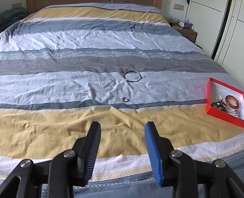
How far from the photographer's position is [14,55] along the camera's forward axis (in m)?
0.646

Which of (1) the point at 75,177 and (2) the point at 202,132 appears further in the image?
(2) the point at 202,132

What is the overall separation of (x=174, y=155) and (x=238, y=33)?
1.708 meters

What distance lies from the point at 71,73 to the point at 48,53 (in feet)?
0.830

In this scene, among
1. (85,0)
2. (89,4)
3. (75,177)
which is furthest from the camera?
(85,0)

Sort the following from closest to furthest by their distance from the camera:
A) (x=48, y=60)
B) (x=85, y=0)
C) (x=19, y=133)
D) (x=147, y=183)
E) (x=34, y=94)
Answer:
(x=147, y=183), (x=19, y=133), (x=34, y=94), (x=48, y=60), (x=85, y=0)

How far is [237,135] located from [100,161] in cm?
47.1

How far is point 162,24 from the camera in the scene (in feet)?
4.527

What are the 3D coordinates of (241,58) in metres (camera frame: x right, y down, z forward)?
(1.226, -0.380, 1.123)

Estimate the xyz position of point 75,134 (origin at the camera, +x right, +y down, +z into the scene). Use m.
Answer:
(-0.122, 0.094, 0.373)

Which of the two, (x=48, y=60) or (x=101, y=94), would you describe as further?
(x=48, y=60)

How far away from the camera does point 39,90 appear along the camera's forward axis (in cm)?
47.5

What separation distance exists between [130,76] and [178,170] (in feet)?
1.808

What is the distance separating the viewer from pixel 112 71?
618 mm

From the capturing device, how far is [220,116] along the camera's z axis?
46.3cm

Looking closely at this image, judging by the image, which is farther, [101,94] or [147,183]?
[101,94]

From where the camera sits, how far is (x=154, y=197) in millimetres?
254

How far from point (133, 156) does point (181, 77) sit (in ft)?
1.433

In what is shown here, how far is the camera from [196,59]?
82.0 cm

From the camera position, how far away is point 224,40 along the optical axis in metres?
1.325

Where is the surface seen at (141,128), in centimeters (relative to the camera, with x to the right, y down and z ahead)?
(5.7, 8.6, 42.0)

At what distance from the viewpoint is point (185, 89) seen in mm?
573

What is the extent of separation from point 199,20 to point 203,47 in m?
0.400
